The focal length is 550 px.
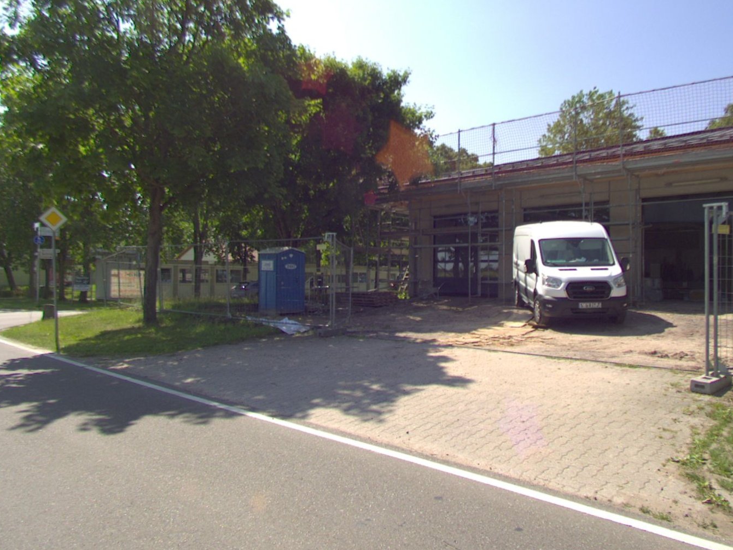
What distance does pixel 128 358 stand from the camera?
407 inches

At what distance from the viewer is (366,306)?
20.5 meters

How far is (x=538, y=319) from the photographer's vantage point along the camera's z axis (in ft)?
44.7

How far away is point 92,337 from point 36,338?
1.36 metres

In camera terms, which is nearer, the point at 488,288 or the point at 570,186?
the point at 570,186

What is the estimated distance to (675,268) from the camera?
26.0 metres

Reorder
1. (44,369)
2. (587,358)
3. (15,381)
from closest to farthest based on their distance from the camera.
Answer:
(587,358), (15,381), (44,369)

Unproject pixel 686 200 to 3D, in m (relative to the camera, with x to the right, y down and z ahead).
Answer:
(10.56, -2.39, 17.33)

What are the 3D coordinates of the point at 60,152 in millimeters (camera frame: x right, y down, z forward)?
(-6359, -2496, 11753)

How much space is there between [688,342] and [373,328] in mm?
6880

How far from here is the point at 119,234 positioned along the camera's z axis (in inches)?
1331

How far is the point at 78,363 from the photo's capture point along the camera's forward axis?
9.92m

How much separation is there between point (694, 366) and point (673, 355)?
1.29 m

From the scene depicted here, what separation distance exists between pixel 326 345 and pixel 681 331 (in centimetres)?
729

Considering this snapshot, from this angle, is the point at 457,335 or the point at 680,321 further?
the point at 680,321

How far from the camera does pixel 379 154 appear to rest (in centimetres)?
1732

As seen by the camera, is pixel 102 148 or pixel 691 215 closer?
pixel 102 148

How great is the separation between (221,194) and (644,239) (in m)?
13.4

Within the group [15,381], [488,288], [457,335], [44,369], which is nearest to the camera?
[15,381]

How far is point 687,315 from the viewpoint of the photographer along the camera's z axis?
43.8 feet

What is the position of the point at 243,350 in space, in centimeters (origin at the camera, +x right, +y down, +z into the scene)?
(-224, 135, 1024)

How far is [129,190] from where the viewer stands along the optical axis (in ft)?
41.7

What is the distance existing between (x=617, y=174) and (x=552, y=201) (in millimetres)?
3450
